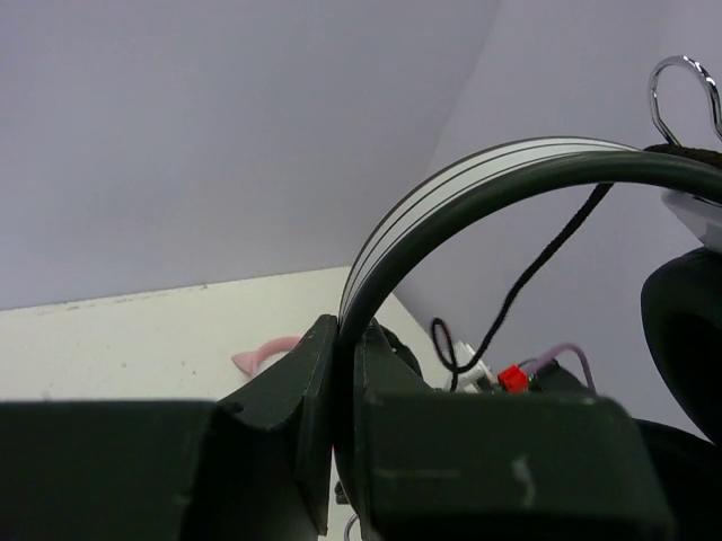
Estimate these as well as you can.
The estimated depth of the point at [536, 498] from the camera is 3 cm.
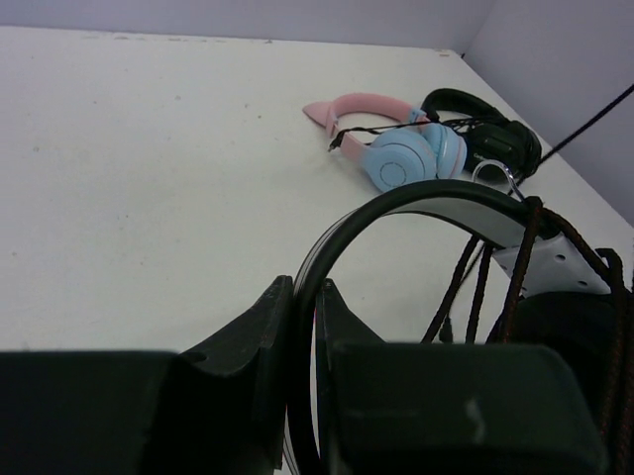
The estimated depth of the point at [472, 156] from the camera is 55 cm.
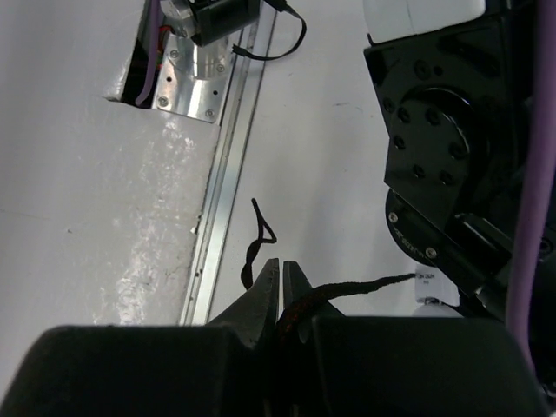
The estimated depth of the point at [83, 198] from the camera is 42 cm.
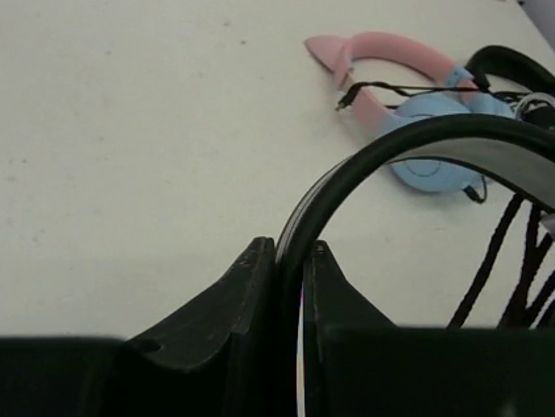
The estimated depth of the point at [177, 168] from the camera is 38 cm.
